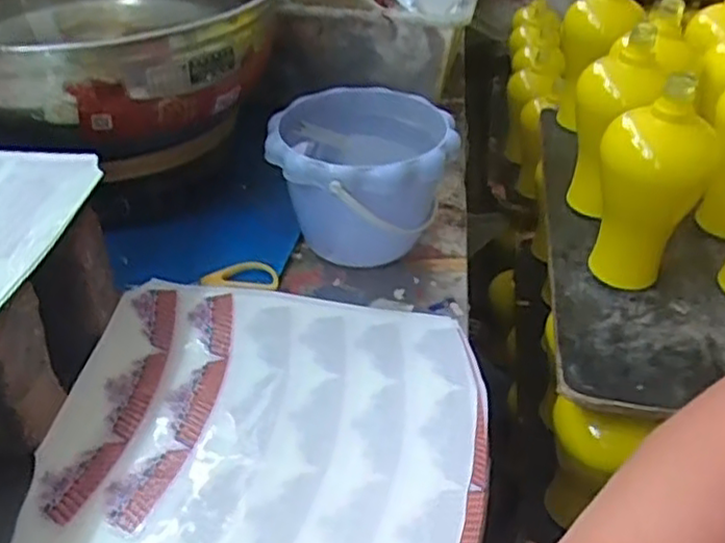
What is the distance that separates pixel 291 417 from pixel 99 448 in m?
0.126

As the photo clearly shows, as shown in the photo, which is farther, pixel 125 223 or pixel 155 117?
pixel 125 223

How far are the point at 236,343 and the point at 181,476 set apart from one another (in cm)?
12.1

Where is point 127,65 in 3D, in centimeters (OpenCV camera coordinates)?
(-18.0, -15.9, 54.9)

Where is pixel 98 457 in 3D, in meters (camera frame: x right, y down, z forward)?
(-0.170, 0.120, 0.461)

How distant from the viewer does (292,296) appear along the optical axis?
573mm

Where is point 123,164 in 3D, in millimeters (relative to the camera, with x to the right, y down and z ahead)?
(-202, -90, 604)

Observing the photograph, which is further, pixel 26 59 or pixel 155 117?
pixel 155 117

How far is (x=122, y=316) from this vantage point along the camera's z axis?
53.9cm

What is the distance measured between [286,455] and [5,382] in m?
0.173

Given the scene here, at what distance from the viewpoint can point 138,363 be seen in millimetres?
523

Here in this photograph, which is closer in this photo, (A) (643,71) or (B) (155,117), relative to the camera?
(B) (155,117)

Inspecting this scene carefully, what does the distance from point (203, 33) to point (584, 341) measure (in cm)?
42.6

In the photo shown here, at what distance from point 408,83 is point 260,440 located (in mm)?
469

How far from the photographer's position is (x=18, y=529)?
41.9 centimetres

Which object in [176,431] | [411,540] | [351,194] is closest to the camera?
[411,540]

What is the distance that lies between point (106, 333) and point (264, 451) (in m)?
0.154

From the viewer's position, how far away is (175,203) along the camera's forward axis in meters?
0.683

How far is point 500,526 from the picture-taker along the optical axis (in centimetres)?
107.7

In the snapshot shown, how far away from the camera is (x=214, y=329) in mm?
551

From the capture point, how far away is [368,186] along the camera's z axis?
53.3cm

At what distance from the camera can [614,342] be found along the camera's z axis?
0.659 m

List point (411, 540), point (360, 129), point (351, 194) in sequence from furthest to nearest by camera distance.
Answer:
point (360, 129), point (351, 194), point (411, 540)
